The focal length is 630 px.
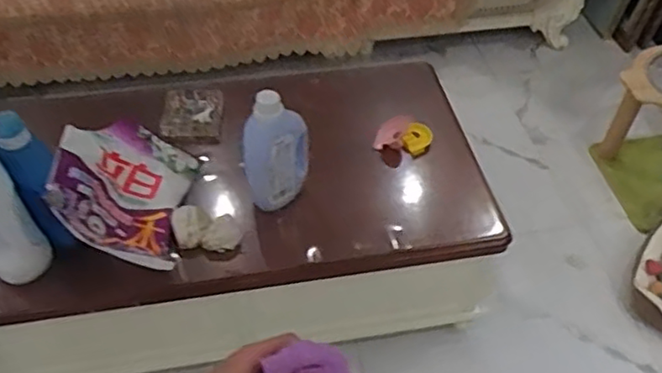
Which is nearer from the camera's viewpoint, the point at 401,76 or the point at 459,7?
the point at 401,76

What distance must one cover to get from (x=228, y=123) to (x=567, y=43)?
151.5 cm

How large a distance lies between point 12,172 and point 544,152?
1709mm

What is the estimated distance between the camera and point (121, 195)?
138.2 centimetres

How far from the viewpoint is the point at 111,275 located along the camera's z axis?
4.234 feet

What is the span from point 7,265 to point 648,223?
5.742 ft

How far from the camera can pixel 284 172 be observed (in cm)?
134.6

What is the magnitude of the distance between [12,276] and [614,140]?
5.947 ft

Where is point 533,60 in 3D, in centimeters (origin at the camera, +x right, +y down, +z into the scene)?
(78.1, -48.7, 243.9)

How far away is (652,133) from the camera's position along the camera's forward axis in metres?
2.12

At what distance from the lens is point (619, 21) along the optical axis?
2.46 meters

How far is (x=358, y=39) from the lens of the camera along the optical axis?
2.34m

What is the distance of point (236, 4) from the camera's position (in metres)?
2.14

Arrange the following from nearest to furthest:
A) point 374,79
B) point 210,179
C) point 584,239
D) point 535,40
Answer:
point 210,179, point 374,79, point 584,239, point 535,40

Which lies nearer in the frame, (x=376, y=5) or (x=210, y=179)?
(x=210, y=179)

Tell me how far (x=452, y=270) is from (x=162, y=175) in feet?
2.29

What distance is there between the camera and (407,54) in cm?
242.8

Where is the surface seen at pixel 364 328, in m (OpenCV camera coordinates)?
(0.080, 0.345, 1.532)

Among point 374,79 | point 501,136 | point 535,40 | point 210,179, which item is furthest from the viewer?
point 535,40

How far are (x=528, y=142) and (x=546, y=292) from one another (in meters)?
0.66

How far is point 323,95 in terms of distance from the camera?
1.75m

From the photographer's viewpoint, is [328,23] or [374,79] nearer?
[374,79]

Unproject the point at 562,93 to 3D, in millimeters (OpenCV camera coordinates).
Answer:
(859, -345, 2350)
